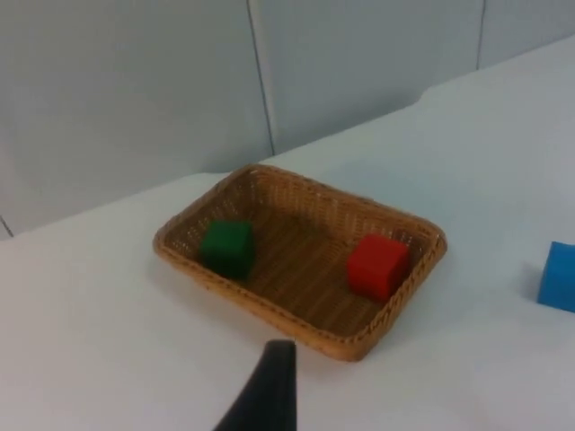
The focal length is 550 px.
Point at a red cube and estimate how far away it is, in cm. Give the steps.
Pixel: (378, 264)
Opposite edges: (367, 296), (386, 238)
Size in pixels = sqrt((386 - 367)^2 + (296 - 238)^2) = 61 px
Real size: about 6.5 cm
Distance = focal length * real size / size in pixels = 550 * 6.5 / 61 = 58.6 cm
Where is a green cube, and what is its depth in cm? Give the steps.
Pixel: (226, 247)
Opposite edges: (199, 250), (254, 250)
Size in pixels = 254 - 199 = 55 px
Real size: about 6.5 cm
Distance = focal length * real size / size in pixels = 550 * 6.5 / 55 = 65.0 cm
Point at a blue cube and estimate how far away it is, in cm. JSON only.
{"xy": [558, 282], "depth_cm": 55.0}
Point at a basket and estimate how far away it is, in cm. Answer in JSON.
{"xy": [310, 224], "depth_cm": 68.5}
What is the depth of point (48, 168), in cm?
72.0
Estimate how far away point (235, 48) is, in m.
0.744
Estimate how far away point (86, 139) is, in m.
0.721
